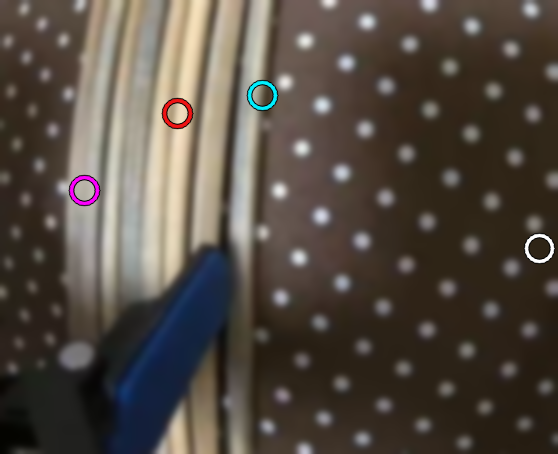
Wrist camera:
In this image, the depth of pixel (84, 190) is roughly 137 mm.
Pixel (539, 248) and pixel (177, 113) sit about 96 mm from each other.
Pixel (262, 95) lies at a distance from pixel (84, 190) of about 58 mm.
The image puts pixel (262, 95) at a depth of 125 mm.
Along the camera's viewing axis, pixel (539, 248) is 112 mm out.
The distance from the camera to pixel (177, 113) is 128 mm.
